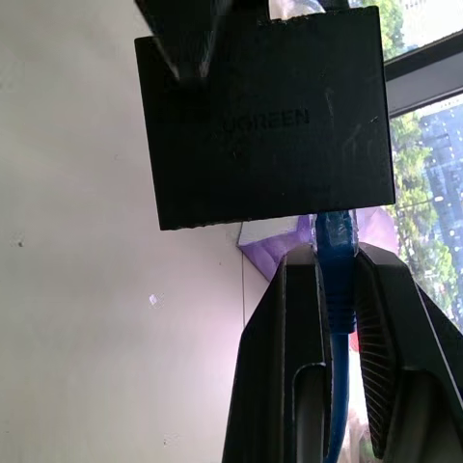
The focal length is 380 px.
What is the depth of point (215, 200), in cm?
8.6
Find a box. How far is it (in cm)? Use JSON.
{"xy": [263, 115], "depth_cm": 8.6}
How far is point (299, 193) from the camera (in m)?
0.086
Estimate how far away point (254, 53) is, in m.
0.085
